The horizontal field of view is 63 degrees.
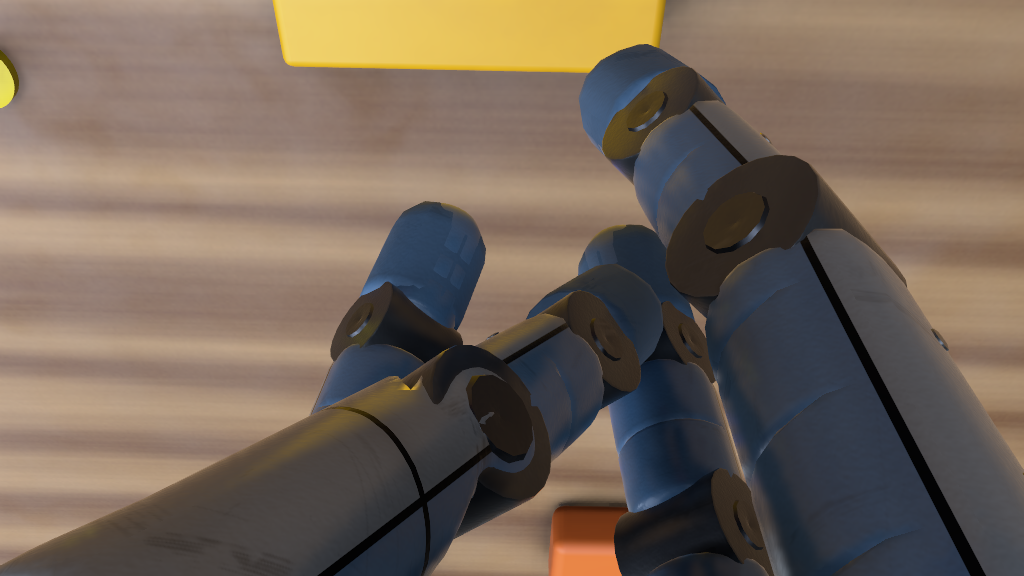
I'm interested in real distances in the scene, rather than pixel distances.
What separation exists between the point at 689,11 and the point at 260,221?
15.7 centimetres

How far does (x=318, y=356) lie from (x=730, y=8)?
0.202 meters

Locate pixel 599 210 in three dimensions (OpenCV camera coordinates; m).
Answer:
(0.030, -0.026, 0.283)

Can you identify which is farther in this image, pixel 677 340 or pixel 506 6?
pixel 506 6

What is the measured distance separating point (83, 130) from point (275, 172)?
6.0 cm

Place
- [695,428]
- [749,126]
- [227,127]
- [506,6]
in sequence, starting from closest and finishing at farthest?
1. [749,126]
2. [695,428]
3. [506,6]
4. [227,127]

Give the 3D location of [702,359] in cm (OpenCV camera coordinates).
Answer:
(3.2, 1.2, 14.1)

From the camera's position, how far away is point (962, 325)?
31.7cm

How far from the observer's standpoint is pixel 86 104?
10.15 inches

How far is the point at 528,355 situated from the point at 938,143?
0.217m

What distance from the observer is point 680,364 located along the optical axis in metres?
0.135

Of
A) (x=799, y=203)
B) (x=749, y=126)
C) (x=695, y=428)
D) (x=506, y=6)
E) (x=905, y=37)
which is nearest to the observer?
(x=799, y=203)

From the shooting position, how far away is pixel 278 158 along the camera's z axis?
27.0 centimetres

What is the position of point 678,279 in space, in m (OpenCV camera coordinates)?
(0.017, -0.001, 0.083)

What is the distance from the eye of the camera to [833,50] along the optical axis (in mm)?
242

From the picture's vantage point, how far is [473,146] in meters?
0.266

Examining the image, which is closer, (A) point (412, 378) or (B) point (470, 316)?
(A) point (412, 378)

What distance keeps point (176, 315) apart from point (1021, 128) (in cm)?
30.0

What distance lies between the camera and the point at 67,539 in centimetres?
5.3

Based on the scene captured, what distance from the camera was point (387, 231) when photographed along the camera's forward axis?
0.290m

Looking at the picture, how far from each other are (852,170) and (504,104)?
115mm

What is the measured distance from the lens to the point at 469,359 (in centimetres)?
8.8

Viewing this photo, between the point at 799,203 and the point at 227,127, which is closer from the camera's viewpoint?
the point at 799,203
